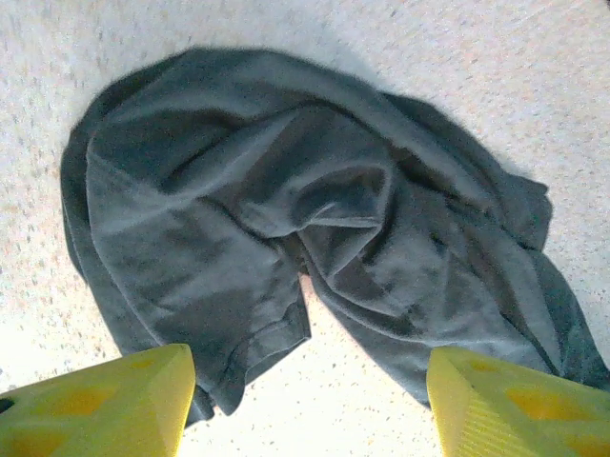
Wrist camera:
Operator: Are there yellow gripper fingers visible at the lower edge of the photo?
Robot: Yes, two yellow gripper fingers are visible at the lower edge.
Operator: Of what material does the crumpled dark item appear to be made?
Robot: Soft woven or knitted fabric.
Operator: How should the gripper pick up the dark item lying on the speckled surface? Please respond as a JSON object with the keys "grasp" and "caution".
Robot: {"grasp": "Pinch a raised fold between the fingers and lift slowly.", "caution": "Expect the item to change shape and hang loosely when lifted."}
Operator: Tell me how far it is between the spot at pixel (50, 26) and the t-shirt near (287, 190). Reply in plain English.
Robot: distance from the spot at pixel (50, 26) to the t-shirt near (287, 190) is roughly 0.187m
